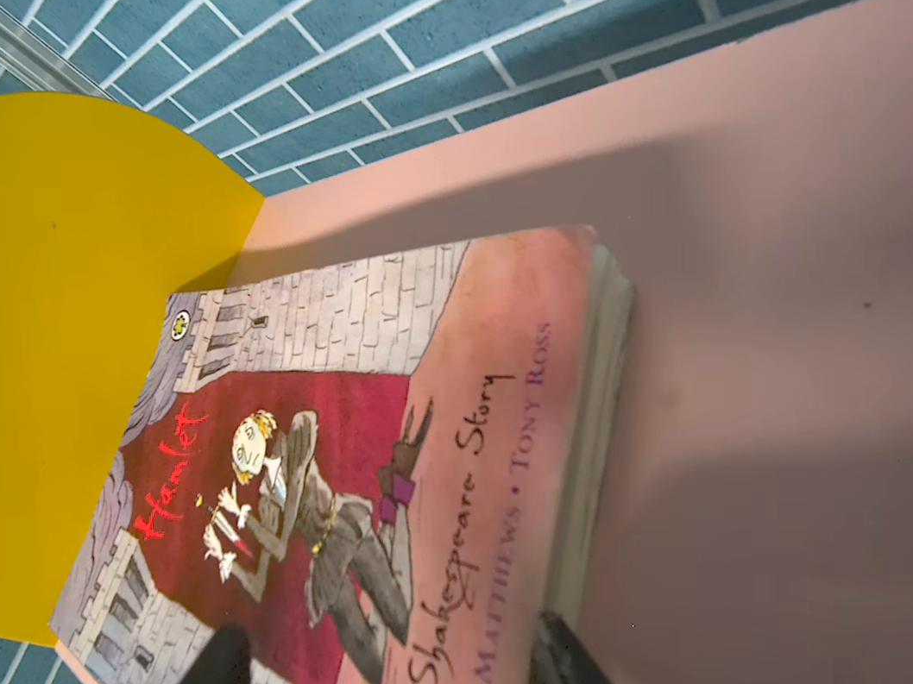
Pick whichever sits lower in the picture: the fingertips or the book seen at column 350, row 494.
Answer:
the fingertips
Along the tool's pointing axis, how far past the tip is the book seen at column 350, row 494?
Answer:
approx. 4.2 cm
